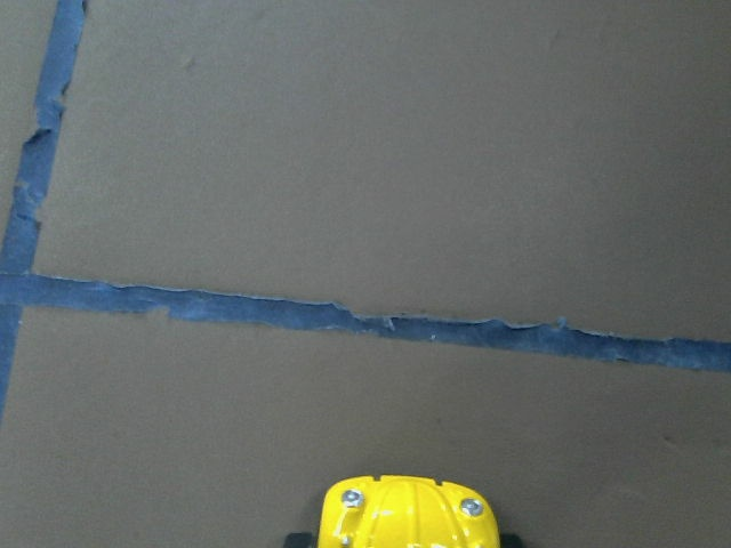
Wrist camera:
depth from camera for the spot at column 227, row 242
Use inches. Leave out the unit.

6.5

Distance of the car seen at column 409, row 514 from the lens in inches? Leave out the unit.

5.3

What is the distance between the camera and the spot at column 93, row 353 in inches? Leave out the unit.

6.1

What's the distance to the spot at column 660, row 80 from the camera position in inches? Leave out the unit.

7.4

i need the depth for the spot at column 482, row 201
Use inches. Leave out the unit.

6.8

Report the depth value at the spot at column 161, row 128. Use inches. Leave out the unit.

6.7

